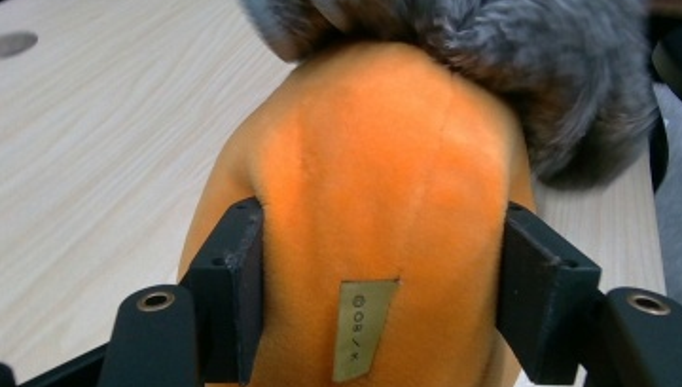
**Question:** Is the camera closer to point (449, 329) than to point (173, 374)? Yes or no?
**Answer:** no

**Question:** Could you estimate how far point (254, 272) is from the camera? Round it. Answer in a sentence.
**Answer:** Its depth is about 0.08 m.

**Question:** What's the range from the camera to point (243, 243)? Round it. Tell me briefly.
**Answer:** Around 0.07 m.

